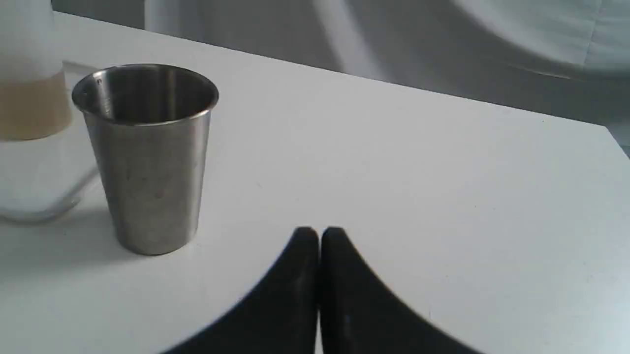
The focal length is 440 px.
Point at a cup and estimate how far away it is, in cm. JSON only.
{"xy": [145, 103], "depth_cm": 32.7}
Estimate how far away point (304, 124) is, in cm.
54.7
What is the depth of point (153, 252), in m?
0.33
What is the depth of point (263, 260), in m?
0.35
